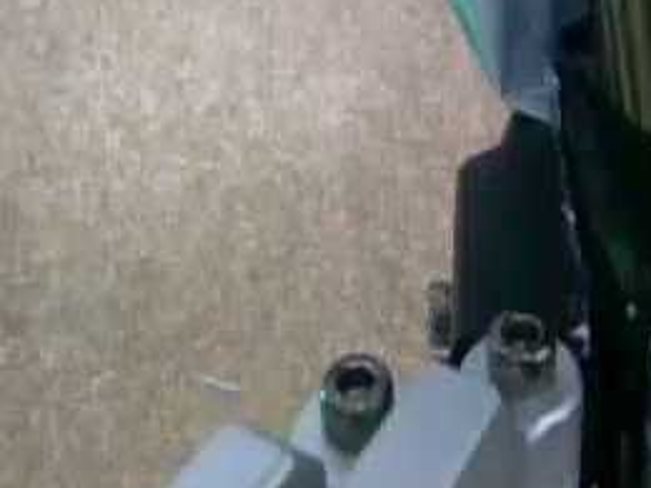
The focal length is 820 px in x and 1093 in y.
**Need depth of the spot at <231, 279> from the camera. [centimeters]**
about 36.0 centimeters

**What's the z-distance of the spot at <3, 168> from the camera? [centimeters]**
about 34.7 centimeters

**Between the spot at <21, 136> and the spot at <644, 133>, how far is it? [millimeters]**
about 295 millimeters

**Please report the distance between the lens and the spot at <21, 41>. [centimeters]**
about 36.9 centimeters

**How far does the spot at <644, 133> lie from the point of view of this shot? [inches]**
about 4.4 inches

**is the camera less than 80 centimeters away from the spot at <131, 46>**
yes

